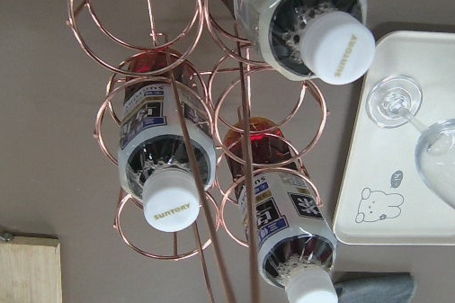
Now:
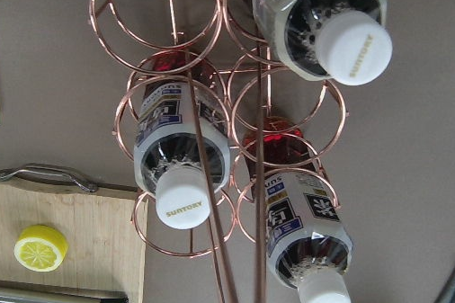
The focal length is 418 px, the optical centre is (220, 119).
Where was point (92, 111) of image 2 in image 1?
[3, 172]
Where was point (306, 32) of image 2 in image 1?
moved
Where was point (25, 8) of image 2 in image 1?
out of view
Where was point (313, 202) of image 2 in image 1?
moved
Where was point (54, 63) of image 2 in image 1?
out of view
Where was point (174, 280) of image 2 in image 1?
out of view
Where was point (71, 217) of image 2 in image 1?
out of view
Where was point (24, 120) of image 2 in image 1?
out of view
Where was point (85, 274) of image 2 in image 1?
out of view
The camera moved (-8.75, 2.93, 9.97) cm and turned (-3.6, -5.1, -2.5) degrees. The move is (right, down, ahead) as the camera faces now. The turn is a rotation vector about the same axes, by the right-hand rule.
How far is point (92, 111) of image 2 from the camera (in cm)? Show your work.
Match in image 1: (3, 172)
Lens distortion: small
With the camera's turn undone = (3, 172) rotated by (3.6, 5.1, 2.5) degrees = (48, 136)
Parallax in x = 48 − 92 = -44 px
Pixels from centre = 48 − 220 = -172 px
Depth = (focal length × move right − pixels from centre × move ahead) / parallax = (418 × (-8.75) − (-172) × 9.97) / (-44) = (-3657.5 − (-1714.84)) / (-44) = -1942.66 / (-44) = 44.2 cm
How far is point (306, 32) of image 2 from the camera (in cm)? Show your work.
Match in image 1: it moved, so can't triangulate
Depth by eye ≈ 19.4 cm
